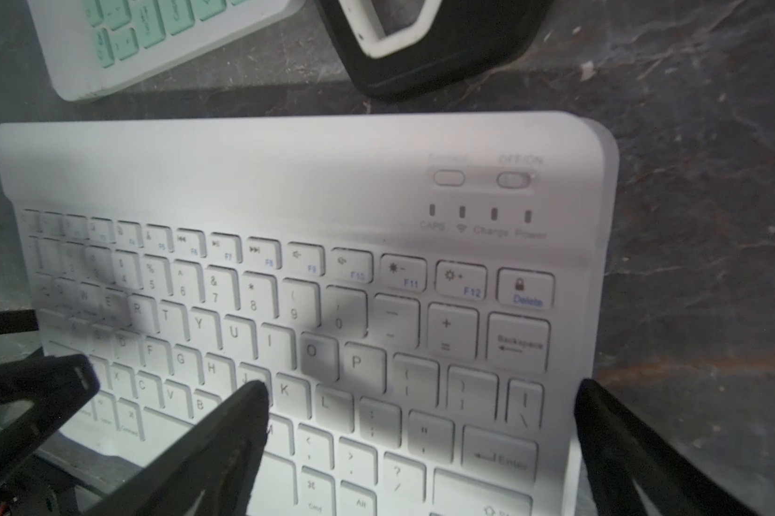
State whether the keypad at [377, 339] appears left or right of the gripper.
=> It's left for the keypad at [377, 339].
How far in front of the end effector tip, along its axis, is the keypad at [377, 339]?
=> Approx. 12 millimeters.
